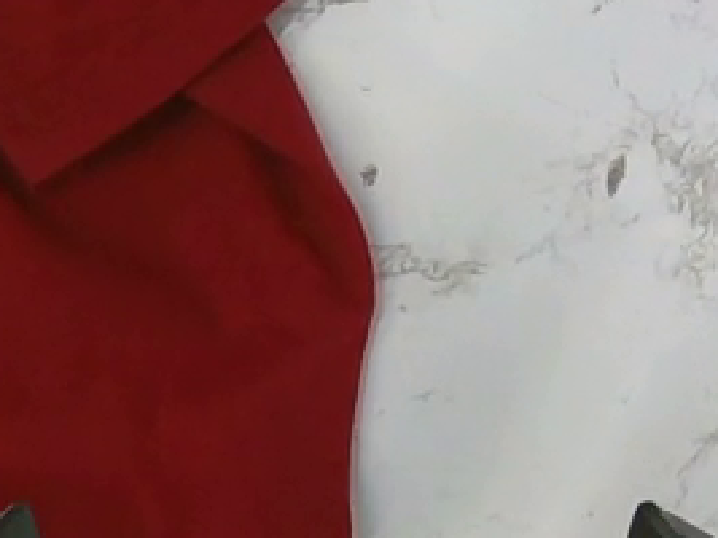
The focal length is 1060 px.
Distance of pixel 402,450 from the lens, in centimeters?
33

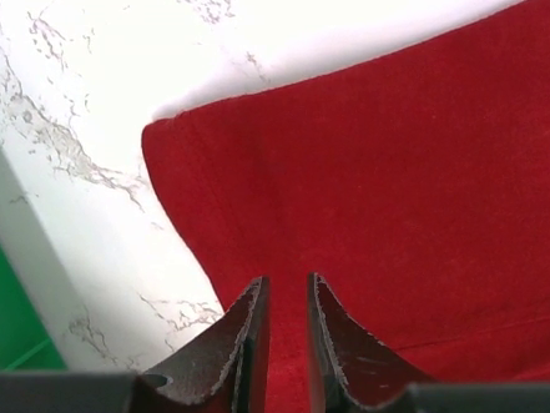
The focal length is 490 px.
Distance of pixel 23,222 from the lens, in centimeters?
21

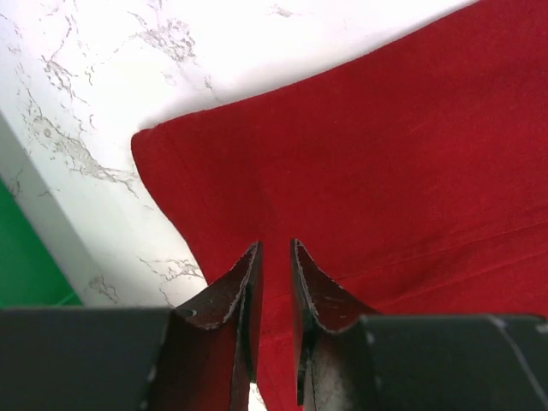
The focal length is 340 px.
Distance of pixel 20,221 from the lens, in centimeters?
19

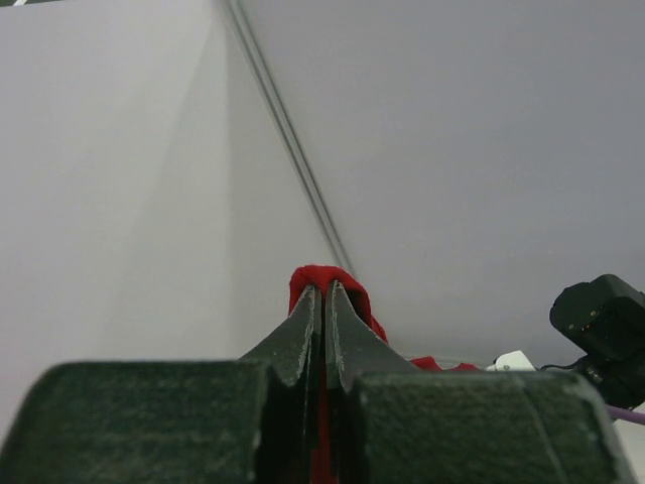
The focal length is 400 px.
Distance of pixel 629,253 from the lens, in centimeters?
67

